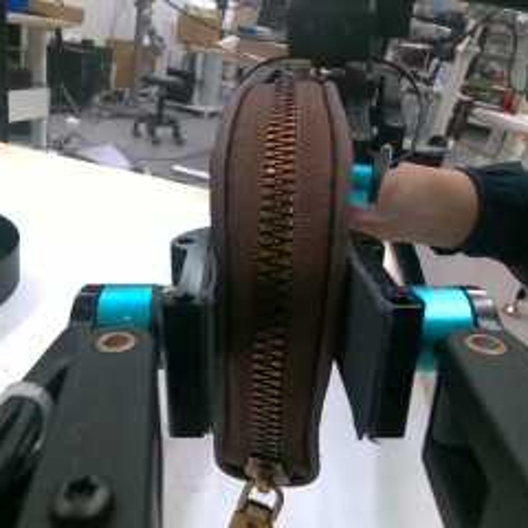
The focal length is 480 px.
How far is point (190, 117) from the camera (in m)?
4.212
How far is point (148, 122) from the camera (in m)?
3.489
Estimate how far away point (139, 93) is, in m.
3.870
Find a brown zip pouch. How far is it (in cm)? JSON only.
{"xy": [280, 159], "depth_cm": 8.9}
